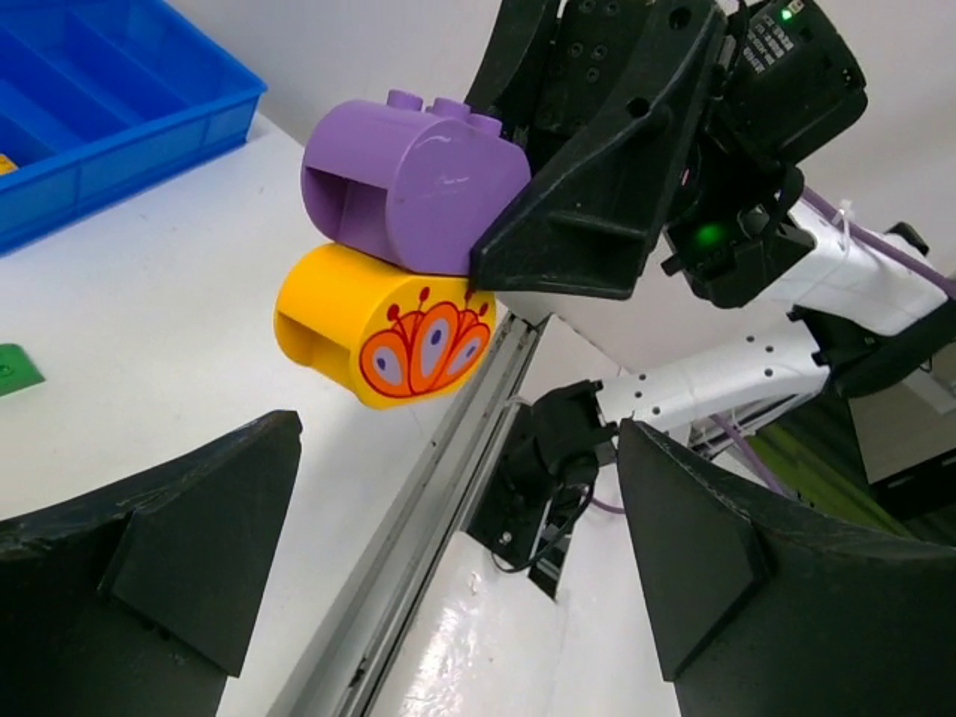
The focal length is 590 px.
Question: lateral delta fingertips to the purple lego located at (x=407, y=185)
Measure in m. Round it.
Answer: left: 0.01m

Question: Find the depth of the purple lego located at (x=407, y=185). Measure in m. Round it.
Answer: 0.14m

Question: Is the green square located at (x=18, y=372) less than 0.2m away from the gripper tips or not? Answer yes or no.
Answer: no

